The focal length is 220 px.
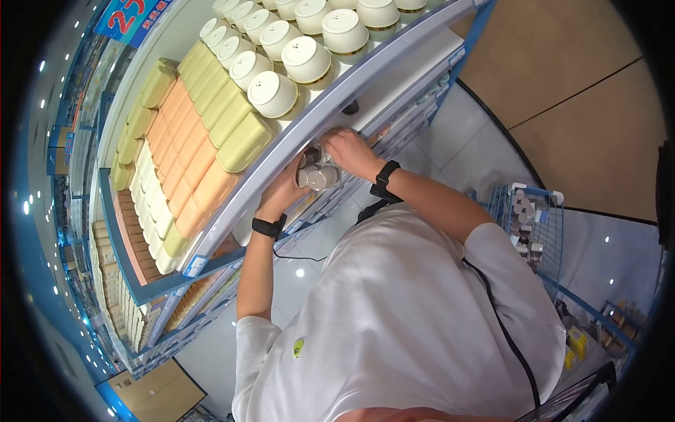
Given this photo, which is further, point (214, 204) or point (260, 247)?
point (260, 247)

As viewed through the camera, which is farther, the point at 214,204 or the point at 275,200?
the point at 275,200

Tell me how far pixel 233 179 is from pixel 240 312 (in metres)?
0.297

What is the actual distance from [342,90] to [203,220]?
1.015 ft

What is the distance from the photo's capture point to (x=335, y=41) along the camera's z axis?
212mm

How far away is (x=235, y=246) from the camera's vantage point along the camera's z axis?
64.7 centimetres

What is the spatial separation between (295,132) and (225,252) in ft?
1.653

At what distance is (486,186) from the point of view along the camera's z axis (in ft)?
4.796

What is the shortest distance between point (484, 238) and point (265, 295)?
0.439 metres

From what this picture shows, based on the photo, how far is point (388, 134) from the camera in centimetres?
83.4

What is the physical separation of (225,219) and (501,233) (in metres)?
0.475

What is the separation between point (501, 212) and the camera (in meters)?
0.844

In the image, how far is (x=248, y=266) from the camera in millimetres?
405

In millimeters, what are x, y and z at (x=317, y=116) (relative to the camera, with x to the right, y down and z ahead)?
(-41, -120, 305)

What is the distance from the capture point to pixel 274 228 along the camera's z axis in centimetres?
44.6

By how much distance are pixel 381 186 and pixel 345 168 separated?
0.283 feet

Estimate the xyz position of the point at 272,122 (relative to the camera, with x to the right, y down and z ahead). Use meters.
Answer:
(-0.109, -0.112, 0.299)

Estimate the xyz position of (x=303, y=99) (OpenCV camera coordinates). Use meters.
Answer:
(-0.060, -0.142, 0.286)

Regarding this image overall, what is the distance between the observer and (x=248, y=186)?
32.8cm

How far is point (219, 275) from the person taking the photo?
69.3 cm
